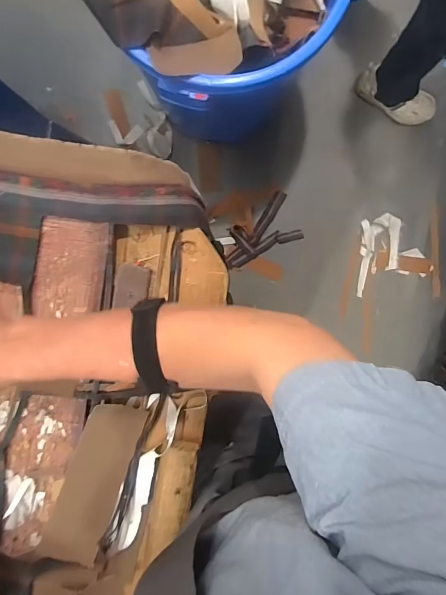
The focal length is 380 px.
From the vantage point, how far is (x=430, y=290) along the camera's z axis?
1.44 metres

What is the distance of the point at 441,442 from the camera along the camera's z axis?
206 mm

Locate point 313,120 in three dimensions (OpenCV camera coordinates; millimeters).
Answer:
(313, -607, 1321)

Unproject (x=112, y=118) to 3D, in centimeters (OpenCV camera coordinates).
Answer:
(-39.5, -64.2, 137.8)

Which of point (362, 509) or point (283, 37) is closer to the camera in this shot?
point (362, 509)

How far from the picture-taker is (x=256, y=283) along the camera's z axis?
1.44 meters

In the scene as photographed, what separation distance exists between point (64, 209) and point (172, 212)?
119 millimetres

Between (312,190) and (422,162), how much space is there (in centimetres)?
40.8

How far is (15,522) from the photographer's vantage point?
0.45 metres

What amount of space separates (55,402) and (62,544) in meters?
0.17

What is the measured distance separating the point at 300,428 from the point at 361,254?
4.189ft

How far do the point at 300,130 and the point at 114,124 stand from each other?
2.167 feet

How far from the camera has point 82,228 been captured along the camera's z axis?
43.0cm

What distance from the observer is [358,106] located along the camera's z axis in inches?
51.91

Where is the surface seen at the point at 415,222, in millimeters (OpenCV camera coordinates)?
(705, -273, 1405)

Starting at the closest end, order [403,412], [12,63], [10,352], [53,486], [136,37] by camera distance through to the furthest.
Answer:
1. [403,412]
2. [10,352]
3. [53,486]
4. [136,37]
5. [12,63]

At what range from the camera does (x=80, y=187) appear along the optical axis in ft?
1.36

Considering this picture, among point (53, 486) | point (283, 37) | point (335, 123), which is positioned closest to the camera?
point (53, 486)

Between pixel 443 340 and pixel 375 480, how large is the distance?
1443mm

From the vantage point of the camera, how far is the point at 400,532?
176 millimetres

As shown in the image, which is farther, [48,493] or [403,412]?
[48,493]

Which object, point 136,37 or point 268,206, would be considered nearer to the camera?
point 136,37

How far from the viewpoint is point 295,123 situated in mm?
1319
